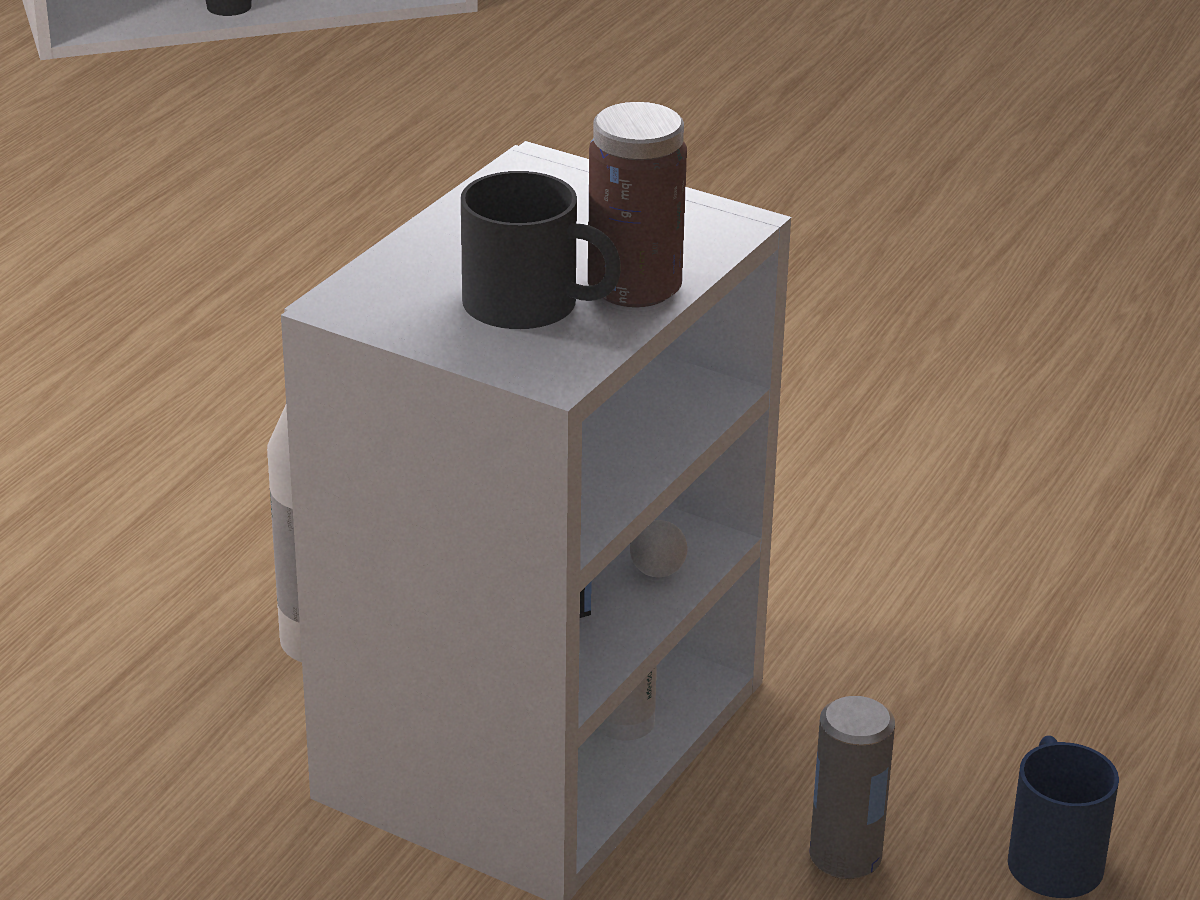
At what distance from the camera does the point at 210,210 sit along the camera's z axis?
2734 mm

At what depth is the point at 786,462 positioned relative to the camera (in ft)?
7.707

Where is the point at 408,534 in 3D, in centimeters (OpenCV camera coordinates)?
(-13.0, 5.7, 176.2)

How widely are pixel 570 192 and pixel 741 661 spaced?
500 millimetres

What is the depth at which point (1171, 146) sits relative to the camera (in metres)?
2.892

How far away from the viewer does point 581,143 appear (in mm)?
2877

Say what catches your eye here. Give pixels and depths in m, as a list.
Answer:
- can [851, 786]: 1.838 m

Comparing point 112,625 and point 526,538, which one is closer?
point 526,538

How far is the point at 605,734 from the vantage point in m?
1.996

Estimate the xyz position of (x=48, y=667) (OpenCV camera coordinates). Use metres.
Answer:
(-0.442, 0.174, 2.085)

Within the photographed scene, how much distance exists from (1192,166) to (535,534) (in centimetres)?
139.3

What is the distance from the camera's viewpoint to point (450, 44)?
121.65 inches

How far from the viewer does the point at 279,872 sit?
1.889 metres

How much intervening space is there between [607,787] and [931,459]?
56.1 centimetres

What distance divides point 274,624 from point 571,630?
0.474 m

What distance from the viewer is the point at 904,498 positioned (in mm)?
2303

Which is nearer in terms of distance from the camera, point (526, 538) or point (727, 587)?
point (526, 538)

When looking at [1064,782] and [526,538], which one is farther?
[1064,782]
